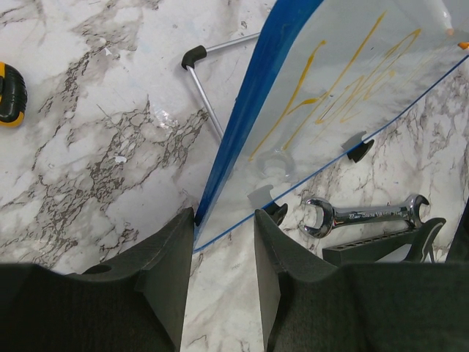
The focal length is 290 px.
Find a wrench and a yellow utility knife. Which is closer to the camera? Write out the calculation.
Wrench: pixel (335, 218), depth ≈ 30.6 cm
Yellow utility knife: pixel (13, 95), depth ≈ 18.0 cm
Comparison: 18.0 < 30.6
Closer to the camera: yellow utility knife
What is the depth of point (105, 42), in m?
0.225
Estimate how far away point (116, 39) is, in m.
0.229
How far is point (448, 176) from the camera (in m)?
0.436
